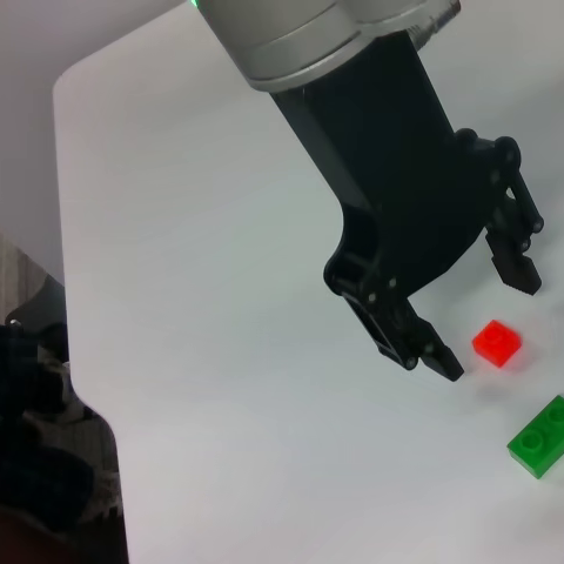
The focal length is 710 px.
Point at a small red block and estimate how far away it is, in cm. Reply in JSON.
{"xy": [498, 342], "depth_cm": 32.3}
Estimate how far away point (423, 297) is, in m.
0.363
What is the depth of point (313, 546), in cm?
30.6
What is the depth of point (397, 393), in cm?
33.6
